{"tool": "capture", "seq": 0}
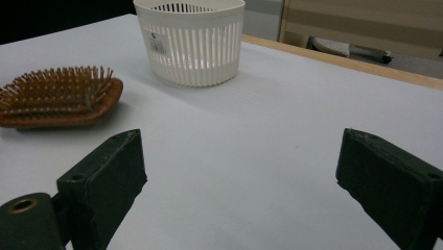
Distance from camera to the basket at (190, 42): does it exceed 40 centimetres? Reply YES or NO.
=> NO
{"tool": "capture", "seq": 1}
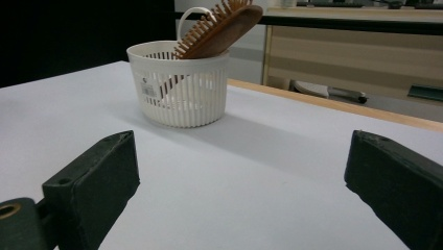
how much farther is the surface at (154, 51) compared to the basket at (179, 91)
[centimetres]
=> 9.5 centimetres
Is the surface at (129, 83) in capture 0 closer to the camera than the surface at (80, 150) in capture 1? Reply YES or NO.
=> NO
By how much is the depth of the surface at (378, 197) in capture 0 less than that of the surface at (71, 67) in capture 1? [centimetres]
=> 124.9 centimetres
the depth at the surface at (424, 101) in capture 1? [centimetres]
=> 114.5 centimetres
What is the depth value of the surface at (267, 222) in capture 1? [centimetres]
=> 19.3 centimetres
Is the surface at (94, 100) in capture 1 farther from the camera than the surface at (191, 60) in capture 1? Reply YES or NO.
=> YES
